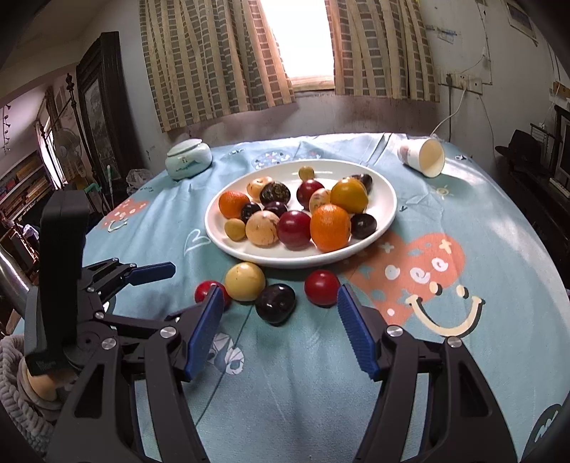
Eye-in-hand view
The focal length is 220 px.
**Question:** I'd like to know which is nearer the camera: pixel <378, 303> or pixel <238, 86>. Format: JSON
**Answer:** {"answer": "pixel <378, 303>"}

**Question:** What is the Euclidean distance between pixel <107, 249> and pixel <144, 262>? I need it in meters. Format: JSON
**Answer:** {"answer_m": 0.149}

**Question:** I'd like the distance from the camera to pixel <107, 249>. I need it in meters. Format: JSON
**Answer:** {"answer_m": 0.331}

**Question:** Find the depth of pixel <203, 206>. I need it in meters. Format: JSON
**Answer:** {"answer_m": 0.368}

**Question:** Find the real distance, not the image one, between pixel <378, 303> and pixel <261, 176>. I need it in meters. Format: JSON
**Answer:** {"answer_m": 0.288}

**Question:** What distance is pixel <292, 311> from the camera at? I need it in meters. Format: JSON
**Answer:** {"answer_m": 0.184}

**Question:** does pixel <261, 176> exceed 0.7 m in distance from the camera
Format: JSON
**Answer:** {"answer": false}

